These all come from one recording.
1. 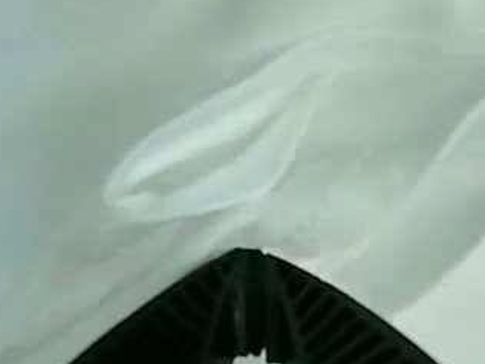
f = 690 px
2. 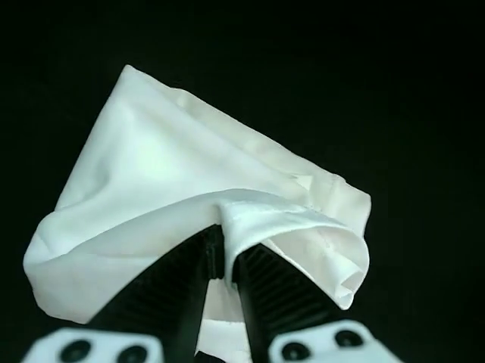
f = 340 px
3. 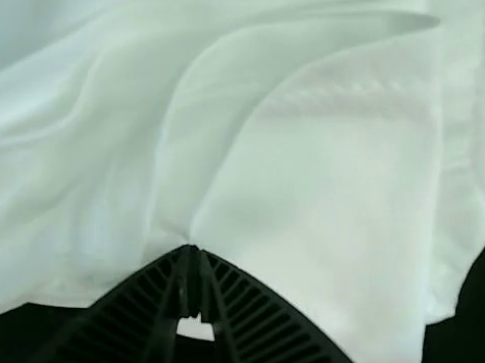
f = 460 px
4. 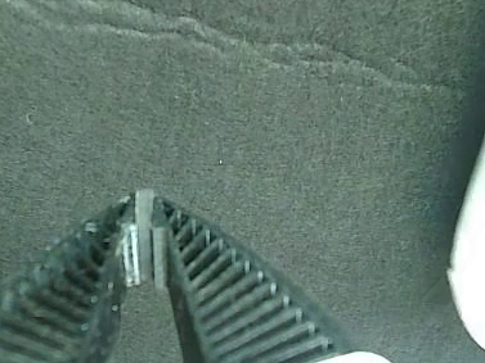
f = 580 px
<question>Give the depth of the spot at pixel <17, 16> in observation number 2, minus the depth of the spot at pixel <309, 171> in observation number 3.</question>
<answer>3.1 inches.</answer>
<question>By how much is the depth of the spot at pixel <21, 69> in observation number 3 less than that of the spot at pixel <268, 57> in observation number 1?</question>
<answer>0.8 inches.</answer>
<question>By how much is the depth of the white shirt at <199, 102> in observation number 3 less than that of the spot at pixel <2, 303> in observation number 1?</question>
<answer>1.0 inches.</answer>
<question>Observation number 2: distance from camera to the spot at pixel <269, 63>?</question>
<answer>8.8 inches.</answer>
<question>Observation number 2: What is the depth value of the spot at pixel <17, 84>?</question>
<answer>8.7 inches.</answer>
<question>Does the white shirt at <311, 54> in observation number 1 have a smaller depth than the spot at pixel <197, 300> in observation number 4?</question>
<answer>Nope.</answer>
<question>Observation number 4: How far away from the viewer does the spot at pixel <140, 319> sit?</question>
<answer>9.3 inches.</answer>
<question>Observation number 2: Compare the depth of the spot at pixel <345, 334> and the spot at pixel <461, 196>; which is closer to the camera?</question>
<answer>The spot at pixel <345, 334>.</answer>
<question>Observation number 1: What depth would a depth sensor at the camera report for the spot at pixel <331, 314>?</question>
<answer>4.5 inches.</answer>
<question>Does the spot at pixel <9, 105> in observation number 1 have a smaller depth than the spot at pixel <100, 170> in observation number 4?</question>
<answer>Yep.</answer>
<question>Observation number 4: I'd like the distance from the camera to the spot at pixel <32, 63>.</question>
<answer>6.9 inches.</answer>
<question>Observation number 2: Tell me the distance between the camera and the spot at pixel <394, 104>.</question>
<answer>9.0 inches.</answer>
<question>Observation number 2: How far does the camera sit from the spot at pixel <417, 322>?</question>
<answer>9.3 inches.</answer>
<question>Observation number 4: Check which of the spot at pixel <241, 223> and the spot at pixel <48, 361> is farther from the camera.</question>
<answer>The spot at pixel <241, 223>.</answer>
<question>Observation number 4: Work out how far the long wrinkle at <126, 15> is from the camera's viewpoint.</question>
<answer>6.7 inches.</answer>
